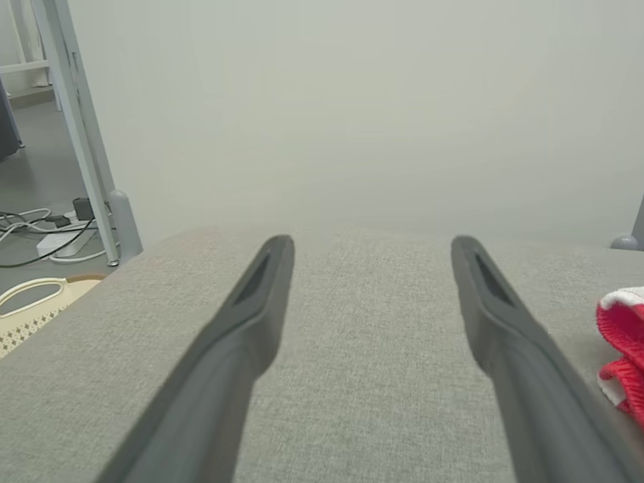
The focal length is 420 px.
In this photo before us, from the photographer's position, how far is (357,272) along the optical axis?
1.230 feet

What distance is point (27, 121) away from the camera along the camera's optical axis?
2635 mm

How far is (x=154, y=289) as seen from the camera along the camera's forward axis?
0.392m

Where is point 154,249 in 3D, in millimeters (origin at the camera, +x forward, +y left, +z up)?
(486, 181, -8)

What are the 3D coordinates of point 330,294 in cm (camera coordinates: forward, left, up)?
(34.8, -0.8, -4.3)

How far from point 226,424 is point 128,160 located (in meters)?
0.920

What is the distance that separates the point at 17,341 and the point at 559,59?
3.378 ft

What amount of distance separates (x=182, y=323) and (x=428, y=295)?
0.190m

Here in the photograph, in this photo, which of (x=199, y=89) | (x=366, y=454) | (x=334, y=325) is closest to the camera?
(x=366, y=454)

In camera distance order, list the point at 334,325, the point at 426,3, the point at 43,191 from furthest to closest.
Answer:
the point at 43,191 > the point at 426,3 > the point at 334,325

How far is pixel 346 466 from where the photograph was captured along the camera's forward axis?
0.715 ft

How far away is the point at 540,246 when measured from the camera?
0.401 m

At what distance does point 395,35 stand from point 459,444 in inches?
22.65

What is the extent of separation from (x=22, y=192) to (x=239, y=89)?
4.429 ft

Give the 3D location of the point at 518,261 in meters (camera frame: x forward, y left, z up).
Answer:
(0.374, -0.185, -0.019)

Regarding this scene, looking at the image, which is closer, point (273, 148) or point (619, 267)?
point (619, 267)

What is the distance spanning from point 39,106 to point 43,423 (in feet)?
10.946

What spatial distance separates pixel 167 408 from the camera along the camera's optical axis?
67 mm

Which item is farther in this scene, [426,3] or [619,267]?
[426,3]

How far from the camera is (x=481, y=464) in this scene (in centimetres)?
20.6

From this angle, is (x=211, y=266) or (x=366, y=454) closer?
(x=366, y=454)

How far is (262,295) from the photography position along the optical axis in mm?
86

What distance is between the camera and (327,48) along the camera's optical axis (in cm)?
65.1
